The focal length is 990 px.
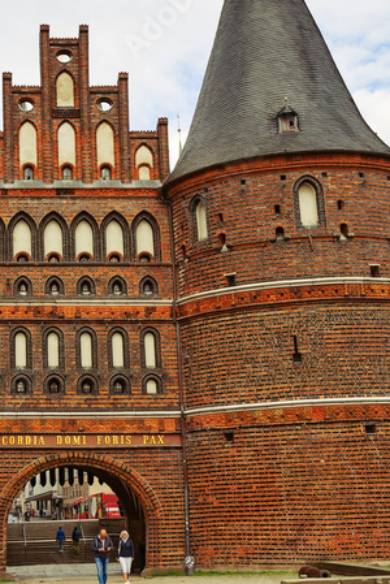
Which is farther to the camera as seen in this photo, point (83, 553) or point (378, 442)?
point (83, 553)

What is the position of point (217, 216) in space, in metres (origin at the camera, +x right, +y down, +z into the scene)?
(0.61, -2.05, 26.91)

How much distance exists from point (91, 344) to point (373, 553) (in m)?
8.92

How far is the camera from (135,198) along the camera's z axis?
93.0 ft

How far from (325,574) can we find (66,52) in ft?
52.8

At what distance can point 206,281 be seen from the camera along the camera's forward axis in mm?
26941

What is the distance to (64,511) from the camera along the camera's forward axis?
71774 millimetres

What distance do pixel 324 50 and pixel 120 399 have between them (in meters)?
12.0

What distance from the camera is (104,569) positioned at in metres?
22.4

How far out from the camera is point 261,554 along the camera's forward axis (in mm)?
25234

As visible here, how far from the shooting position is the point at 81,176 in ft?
92.9

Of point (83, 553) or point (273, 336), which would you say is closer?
point (273, 336)

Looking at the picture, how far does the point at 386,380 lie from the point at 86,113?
11134mm

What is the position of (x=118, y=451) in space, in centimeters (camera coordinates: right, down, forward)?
(-205, 424, 2686)

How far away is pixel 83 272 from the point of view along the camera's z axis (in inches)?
1091

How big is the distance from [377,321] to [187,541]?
295 inches

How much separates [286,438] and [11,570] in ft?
36.1

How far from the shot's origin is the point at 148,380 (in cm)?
2753

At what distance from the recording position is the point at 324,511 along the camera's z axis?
24.9 meters

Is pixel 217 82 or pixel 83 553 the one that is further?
pixel 83 553

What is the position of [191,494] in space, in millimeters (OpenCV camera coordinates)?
(-119, 5279, 26719)
